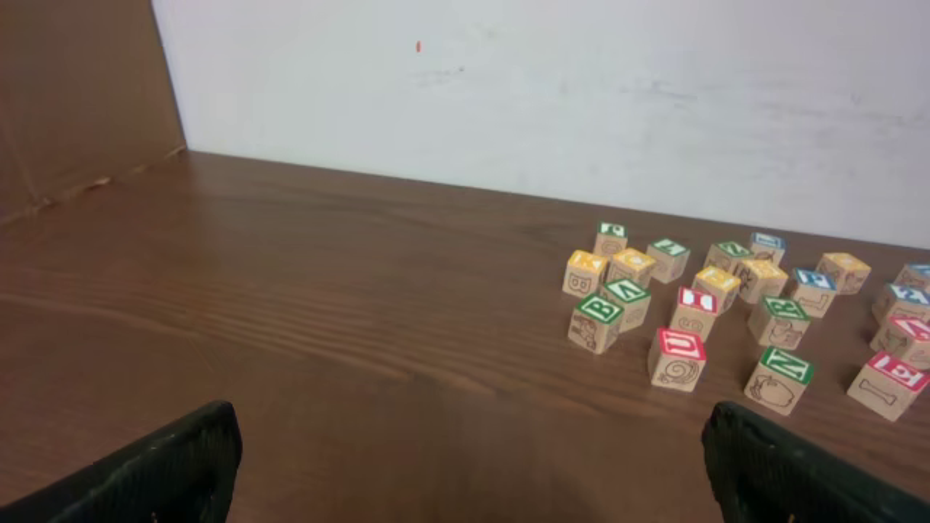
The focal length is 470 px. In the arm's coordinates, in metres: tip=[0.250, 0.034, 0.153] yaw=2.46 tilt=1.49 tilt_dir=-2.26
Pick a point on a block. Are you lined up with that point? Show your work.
Block: at (887, 387)
Spot straight below the gripper: below the image
Offset right in the image ≈ 0.297 m
Offset up in the image ≈ 0.165 m
Image right, in the arm's axes = (cos(yaw), sin(yaw)) = (cos(2.46), sin(2.46)) = (-0.777, 0.630)
Image up, in the arm's axes = (-sin(yaw), cos(yaw)) = (-0.630, -0.777)
Move = offset right × image right + offset up × image up = 0.297 × (-0.777, 0.630) + 0.165 × (-0.630, -0.777) = (-0.335, 0.059) m
Target = tip + move = (0.250, 0.034) + (-0.335, 0.059) = (-0.085, 0.093) m
Length of the move = √((-0.335)² + 0.059²) = 0.340 m
Lined up (within 0.02 m)? 0.340 ≥ 0.02, so no
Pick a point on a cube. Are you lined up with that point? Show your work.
Cube: at (676, 362)
Spot straight below the gripper: below the image
Offset right in the image ≈ 0.155 m
Offset up in the image ≈ 0.179 m
Image right, in the arm's axes = (cos(yaw), sin(yaw)) = (cos(2.46), sin(2.46)) = (-0.777, 0.630)
Image up, in the arm's axes = (-sin(yaw), cos(yaw)) = (-0.630, -0.777)
Move = offset right × image right + offset up × image up = 0.155 × (-0.777, 0.630) + 0.179 × (-0.630, -0.777) = (-0.233, -0.041) m
Target = tip + move = (0.250, 0.034) + (-0.233, -0.041) = (0.017, -0.007) m
Length of the move = √((-0.233)² + (-0.041)²) = 0.237 m
Lined up (within 0.02 m)? 0.237 ≥ 0.02, so no
